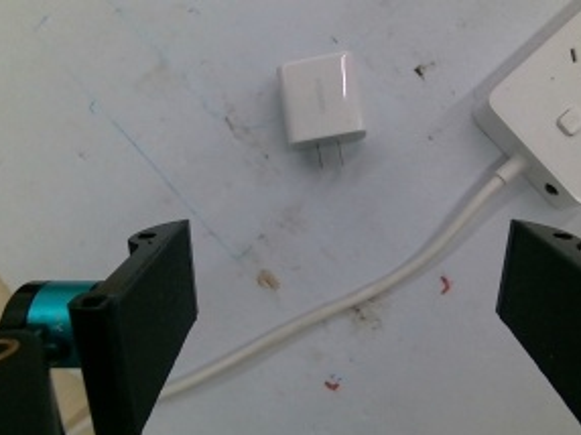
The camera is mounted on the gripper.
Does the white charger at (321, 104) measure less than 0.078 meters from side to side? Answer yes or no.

Yes

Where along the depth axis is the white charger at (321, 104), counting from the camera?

10 inches

